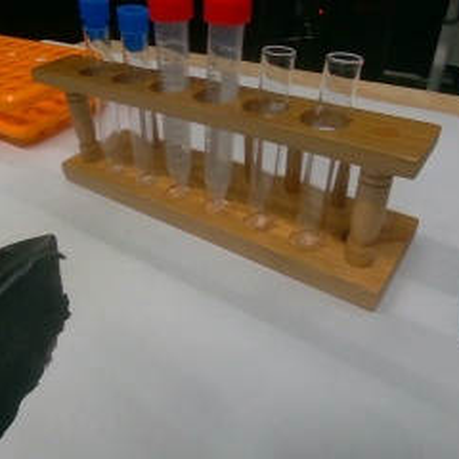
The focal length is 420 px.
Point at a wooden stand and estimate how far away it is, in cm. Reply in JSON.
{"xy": [381, 142], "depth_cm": 16.4}
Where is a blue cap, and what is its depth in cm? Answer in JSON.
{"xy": [134, 33], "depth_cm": 21.7}
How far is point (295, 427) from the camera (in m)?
0.164
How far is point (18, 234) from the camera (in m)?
0.271
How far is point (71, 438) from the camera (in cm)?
16.6
